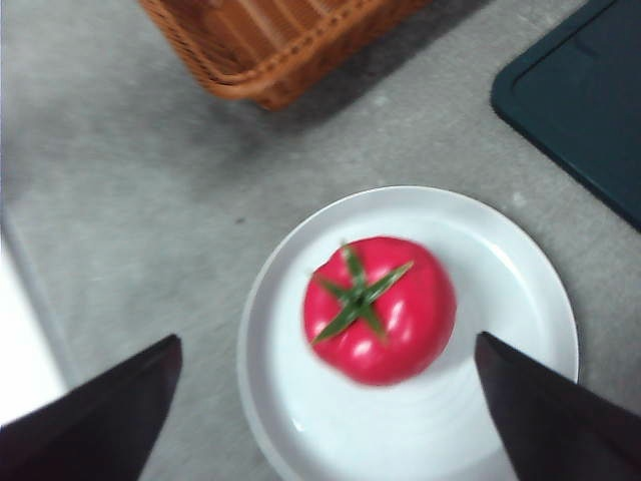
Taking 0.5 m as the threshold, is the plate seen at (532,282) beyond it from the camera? no
